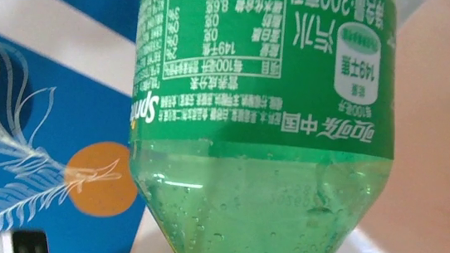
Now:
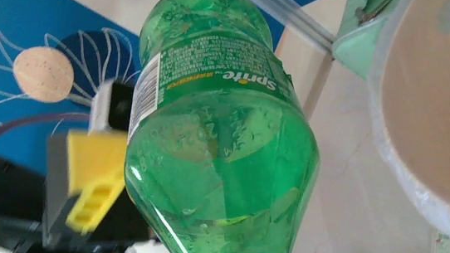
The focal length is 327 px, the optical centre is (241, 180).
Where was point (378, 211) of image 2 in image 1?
hidden
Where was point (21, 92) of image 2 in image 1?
out of view
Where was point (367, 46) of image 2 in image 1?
hidden
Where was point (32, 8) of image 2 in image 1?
out of view
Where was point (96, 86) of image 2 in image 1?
out of view
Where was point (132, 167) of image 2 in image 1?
moved
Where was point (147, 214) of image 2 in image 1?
moved
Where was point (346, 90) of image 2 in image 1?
hidden
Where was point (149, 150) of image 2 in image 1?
moved
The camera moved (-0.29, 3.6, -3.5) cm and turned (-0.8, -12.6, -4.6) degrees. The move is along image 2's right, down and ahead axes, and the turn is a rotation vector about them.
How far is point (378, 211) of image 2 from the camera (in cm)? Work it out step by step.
Same point in image 1: hidden, so can't triangulate
Estimated depth ≈ 56.7 cm
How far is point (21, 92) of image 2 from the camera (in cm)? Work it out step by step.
Same point in image 1: out of view, so can't triangulate
Estimated depth ≈ 61.0 cm
